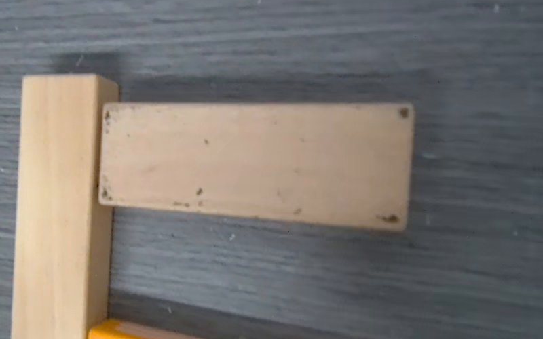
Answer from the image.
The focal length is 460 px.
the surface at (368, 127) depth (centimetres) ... 12.0
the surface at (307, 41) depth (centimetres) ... 14.0
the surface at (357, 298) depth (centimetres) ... 13.4
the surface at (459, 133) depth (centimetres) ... 12.9
